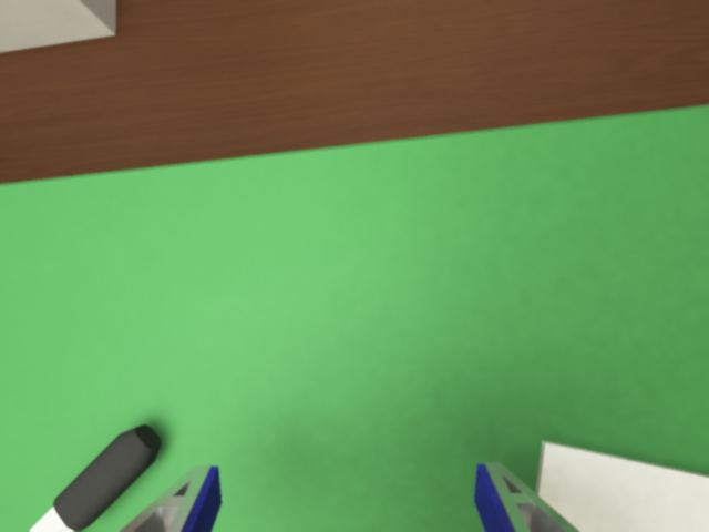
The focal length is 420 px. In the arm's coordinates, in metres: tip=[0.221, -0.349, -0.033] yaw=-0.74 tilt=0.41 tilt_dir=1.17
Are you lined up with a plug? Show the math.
Plug: pixel (102, 481)
Spot straight below the gripper: (359, 452)
Offset right in the image ≈ -0.091 m
Offset up in the image ≈ -0.009 m
Image right, in the arm's axes = (cos(yaw), sin(yaw)) = (cos(-0.74), sin(-0.74)) = (0.738, -0.674)
Image up, in the arm's axes = (-sin(yaw), cos(yaw)) = (0.674, 0.738)
Move = offset right × image right + offset up × image up = -0.091 × (0.738, -0.674) + (-0.009) × (0.674, 0.738) = (-0.073, 0.055) m
Target = tip + move = (0.221, -0.349) + (-0.073, 0.055) = (0.148, -0.294) m
Length of the move = √((-0.073)² + 0.055²) = 0.091 m
Lined up (within 0.02 m)? 0.091 ≥ 0.02, so no
